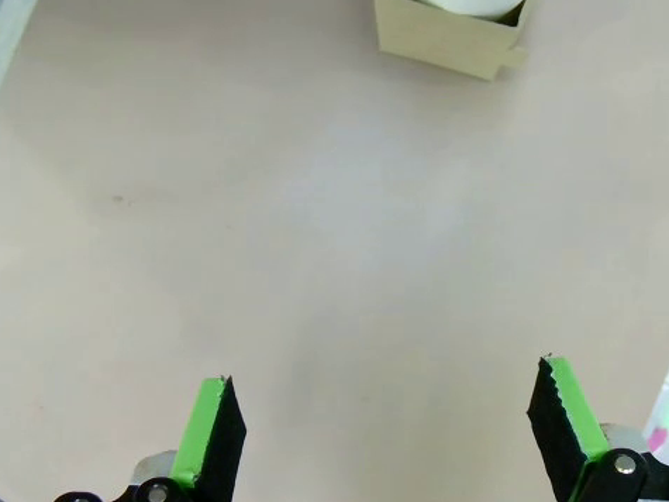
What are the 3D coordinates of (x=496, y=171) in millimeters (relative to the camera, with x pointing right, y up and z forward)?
(112, 56, 339)

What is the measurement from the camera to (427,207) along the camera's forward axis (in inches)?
13.54

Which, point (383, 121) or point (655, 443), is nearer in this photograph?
point (383, 121)

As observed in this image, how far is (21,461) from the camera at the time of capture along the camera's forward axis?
1.241ft

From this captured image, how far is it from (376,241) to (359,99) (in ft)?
0.33

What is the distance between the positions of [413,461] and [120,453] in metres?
0.23

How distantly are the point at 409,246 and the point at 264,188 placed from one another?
0.11 metres

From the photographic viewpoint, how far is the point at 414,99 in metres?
0.35

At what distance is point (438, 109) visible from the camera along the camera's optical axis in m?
0.34

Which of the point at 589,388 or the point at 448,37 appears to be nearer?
the point at 448,37

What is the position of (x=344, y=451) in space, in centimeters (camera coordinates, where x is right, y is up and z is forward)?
(0.6, -14.4, 34.8)

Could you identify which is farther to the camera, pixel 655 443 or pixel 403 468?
pixel 655 443

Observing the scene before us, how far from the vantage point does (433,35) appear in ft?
0.96

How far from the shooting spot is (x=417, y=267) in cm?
34.4

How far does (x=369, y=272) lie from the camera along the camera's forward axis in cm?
34.7

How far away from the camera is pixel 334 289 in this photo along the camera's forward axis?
350 millimetres

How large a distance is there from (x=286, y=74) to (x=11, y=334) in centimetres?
31.8

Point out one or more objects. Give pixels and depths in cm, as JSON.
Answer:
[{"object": "carrier", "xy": [451, 28], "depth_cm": 27.3}]
